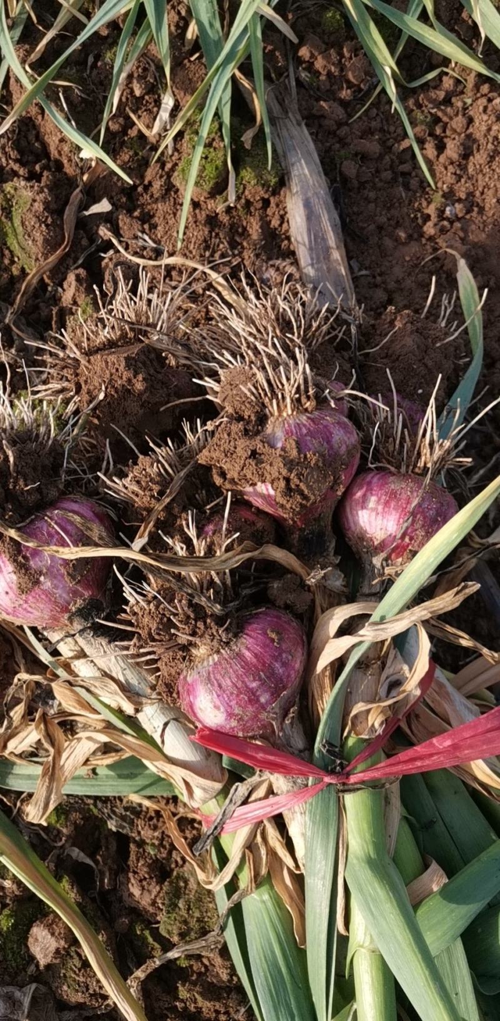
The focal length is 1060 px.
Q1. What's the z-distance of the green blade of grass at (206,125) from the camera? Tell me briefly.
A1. About 48.9 cm from the camera.

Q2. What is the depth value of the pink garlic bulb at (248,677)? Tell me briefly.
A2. Looks like 43.2 cm.

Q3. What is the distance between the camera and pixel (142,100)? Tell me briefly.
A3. Roughly 54.5 cm from the viewpoint.

